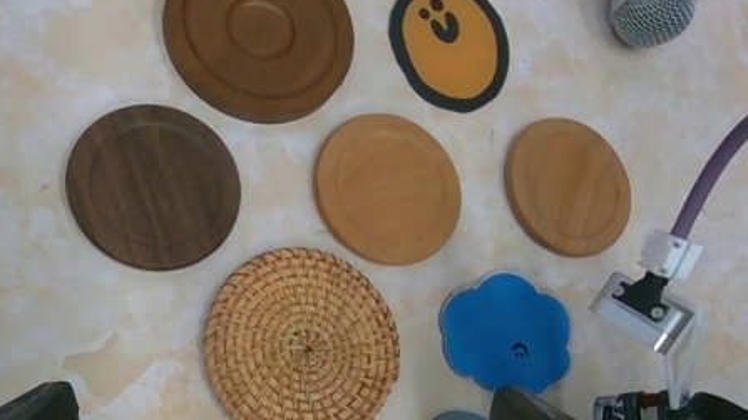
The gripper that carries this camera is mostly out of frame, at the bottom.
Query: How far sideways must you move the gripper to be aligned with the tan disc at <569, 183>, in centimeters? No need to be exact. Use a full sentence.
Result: To line the gripper up with the tan disc at <569, 183>, it needs to move 18 centimeters to the right.
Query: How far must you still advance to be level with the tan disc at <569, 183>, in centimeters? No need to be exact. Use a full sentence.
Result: Measured along the approach axis, the fingertips are short of the tan disc at <569, 183> by 27 centimeters.
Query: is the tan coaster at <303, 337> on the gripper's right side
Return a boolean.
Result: true
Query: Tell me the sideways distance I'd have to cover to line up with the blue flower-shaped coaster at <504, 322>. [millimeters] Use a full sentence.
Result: To be in line with the blue flower-shaped coaster at <504, 322>, the fingertips should slide 132 millimeters to the right.
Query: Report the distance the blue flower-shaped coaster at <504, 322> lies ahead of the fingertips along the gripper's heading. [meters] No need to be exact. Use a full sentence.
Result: In the pointing direction, the distance still to close between the jaws and the blue flower-shaped coaster at <504, 322> is 0.19 meters.
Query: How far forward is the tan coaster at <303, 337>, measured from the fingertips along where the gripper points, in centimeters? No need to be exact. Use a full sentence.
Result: Projected onto the approach axis, the distance from the fingertips to the tan coaster at <303, 337> comes to 16 centimeters.
